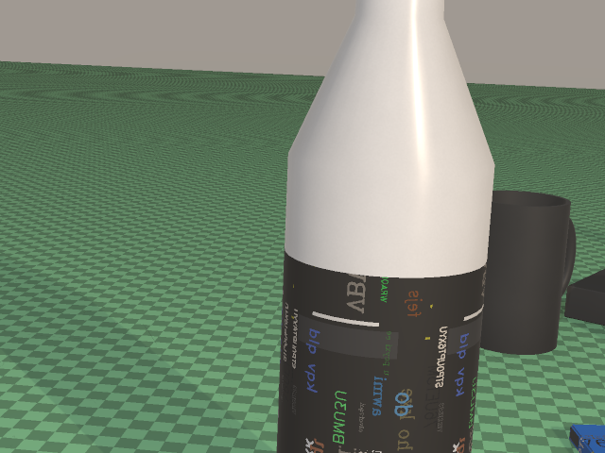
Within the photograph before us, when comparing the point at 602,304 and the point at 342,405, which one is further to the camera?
the point at 602,304

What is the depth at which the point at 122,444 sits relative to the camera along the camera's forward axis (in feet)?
1.748

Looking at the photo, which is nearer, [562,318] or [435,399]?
[435,399]

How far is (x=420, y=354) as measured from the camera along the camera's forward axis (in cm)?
33.1

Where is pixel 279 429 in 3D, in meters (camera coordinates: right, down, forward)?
(-0.009, 0.078, 0.368)

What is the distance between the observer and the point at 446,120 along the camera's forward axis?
12.79 inches

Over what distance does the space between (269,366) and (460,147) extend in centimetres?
37.0

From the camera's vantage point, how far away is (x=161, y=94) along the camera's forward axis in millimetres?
3168

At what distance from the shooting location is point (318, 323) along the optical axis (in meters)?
0.337

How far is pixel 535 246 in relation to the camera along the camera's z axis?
696 millimetres

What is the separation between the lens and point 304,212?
0.336 metres

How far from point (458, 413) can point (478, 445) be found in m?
0.218

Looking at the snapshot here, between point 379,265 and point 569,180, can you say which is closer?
point 379,265

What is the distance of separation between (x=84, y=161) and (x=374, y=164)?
133.6 centimetres

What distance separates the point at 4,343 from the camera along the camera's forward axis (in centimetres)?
69.1

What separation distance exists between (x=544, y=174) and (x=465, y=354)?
54.71 inches

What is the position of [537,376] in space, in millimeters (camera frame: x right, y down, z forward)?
(165, 105, 669)
